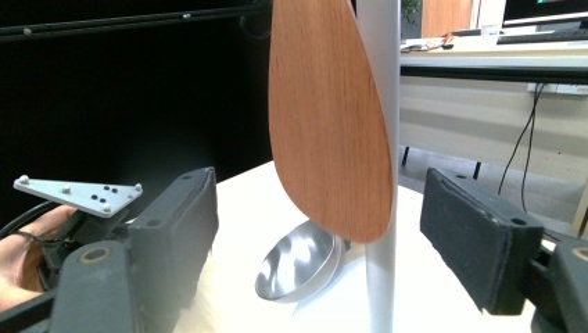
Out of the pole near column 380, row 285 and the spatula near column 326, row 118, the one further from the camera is the pole.
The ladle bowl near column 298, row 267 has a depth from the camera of 7.9 inches.
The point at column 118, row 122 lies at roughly 46.1 inches from the camera.
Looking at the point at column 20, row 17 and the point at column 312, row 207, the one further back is the point at column 20, row 17.
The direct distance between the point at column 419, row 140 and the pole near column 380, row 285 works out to 60.4 inches.
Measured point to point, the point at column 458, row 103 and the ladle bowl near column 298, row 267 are 56.0 inches apart.
